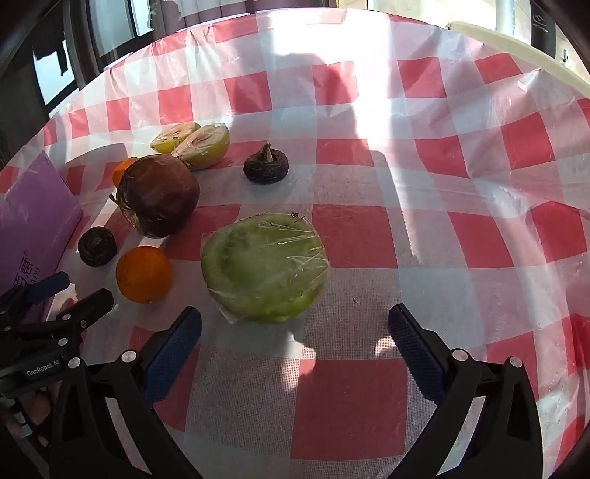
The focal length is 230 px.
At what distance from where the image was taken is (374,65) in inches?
7.60

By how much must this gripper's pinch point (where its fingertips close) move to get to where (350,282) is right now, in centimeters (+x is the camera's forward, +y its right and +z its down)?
(0.1, 3.0, -1.4)

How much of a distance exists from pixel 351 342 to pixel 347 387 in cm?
2.4

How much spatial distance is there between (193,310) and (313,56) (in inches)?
11.06

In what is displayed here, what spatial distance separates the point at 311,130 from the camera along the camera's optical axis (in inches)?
9.61

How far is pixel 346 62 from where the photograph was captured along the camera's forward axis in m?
0.198

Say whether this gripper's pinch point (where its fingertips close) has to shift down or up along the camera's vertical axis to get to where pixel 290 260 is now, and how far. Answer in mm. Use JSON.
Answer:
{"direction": "up", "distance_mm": 29}

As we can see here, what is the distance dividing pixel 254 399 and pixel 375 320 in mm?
76

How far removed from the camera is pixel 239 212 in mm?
172

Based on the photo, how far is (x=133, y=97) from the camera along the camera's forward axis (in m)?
0.212

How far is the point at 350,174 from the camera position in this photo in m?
0.191

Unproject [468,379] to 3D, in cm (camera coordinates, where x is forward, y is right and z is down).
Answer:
(4.6, 5.4, 4.2)

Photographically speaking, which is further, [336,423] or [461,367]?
[336,423]

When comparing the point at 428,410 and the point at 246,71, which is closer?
the point at 428,410

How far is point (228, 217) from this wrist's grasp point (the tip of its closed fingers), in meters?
0.089

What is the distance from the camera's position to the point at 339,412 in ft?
0.284

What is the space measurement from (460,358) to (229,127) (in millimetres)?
318

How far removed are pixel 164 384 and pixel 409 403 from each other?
4.39 inches

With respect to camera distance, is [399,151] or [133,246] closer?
[133,246]

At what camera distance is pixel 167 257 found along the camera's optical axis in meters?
0.152

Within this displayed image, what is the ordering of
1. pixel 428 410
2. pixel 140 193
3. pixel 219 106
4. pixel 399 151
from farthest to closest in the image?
pixel 219 106 → pixel 399 151 → pixel 140 193 → pixel 428 410

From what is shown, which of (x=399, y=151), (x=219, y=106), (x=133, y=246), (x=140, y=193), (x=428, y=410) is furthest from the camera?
(x=219, y=106)

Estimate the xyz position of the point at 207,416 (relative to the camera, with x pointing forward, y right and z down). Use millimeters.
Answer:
(86, -47, 89)

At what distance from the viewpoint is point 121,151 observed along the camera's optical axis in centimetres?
26.0

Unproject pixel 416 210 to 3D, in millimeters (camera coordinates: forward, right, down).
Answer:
(160, 94, -27)

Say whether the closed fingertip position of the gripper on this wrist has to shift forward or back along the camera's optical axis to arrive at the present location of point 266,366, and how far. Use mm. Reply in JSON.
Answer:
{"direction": "back", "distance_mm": 26}

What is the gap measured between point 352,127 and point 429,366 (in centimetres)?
25.2
